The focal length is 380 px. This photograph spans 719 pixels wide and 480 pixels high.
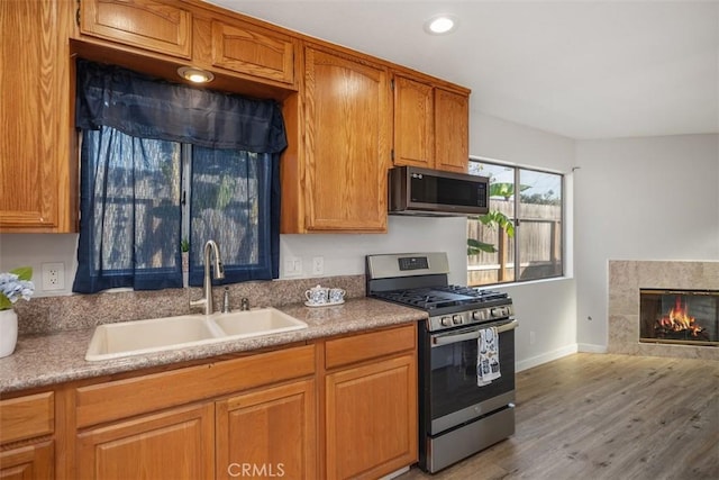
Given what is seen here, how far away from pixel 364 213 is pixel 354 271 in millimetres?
477

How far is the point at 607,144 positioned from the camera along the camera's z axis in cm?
433

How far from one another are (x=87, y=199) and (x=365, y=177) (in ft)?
4.62

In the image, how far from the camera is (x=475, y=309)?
2.26 m

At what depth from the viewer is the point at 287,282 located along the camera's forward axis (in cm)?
230

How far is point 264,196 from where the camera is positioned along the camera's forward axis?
2.22m

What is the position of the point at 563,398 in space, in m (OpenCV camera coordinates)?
(1.66, 1.29, 3.11)

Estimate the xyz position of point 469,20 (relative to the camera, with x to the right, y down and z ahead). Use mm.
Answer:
(551, -1101, 1917)

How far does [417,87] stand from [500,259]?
204cm

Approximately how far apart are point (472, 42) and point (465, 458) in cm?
240

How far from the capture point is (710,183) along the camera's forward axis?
405cm

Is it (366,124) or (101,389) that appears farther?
(366,124)

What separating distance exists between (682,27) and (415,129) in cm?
148

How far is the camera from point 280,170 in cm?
226

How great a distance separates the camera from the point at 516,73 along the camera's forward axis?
8.42 ft

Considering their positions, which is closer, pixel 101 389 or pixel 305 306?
pixel 101 389

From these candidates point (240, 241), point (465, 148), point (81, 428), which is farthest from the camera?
point (465, 148)

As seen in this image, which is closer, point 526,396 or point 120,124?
point 120,124

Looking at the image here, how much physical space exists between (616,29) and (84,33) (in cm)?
253

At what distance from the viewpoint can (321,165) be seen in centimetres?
213

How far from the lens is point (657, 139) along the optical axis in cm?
422

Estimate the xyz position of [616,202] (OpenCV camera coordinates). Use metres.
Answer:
(2.90, -0.42, 4.31)

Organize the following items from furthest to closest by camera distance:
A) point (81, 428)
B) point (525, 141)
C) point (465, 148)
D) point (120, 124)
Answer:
point (525, 141)
point (465, 148)
point (120, 124)
point (81, 428)
